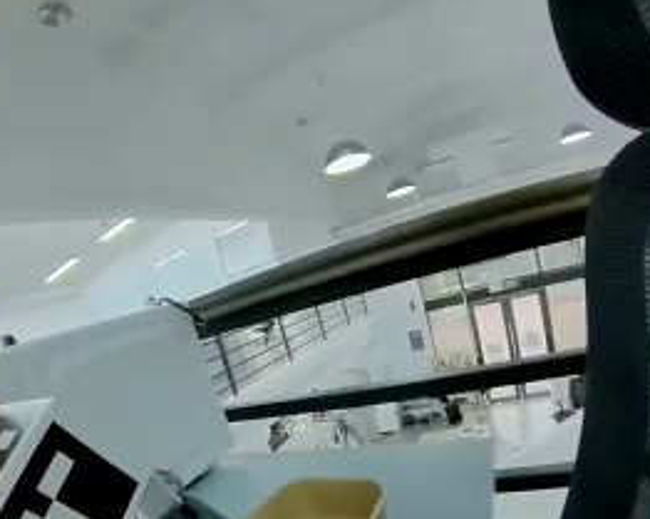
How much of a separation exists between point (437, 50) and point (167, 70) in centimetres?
303.4

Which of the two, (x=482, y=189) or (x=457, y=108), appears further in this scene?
(x=482, y=189)

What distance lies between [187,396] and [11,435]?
1.277 ft

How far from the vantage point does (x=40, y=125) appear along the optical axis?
252.7 cm

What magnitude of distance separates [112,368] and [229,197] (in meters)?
4.32

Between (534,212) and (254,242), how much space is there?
5421 millimetres

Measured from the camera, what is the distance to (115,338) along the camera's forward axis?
40.1 centimetres

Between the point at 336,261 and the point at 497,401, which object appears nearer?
the point at 336,261

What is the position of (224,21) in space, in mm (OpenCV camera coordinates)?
(-862, -2234, 3283)

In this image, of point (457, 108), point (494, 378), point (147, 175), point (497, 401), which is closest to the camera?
point (494, 378)

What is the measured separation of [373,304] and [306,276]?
7163 millimetres

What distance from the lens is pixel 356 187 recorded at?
23.084 feet

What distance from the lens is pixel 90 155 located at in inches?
114.32

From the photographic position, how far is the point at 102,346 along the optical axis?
38.2 centimetres

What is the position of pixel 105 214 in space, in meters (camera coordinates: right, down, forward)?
(-1.860, -0.458, 2.977)

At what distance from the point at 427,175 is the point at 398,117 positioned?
1337 millimetres

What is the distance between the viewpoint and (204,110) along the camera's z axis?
4361 millimetres

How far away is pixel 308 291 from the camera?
57.3 cm

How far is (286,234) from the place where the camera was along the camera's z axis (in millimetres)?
6068

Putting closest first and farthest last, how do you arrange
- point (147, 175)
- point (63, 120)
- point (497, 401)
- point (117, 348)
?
point (117, 348)
point (63, 120)
point (147, 175)
point (497, 401)

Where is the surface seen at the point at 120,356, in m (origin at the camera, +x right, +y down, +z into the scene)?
(-0.245, 0.107, 0.398)

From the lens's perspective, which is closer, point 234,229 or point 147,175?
point 147,175

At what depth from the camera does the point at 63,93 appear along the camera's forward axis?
273.6 cm
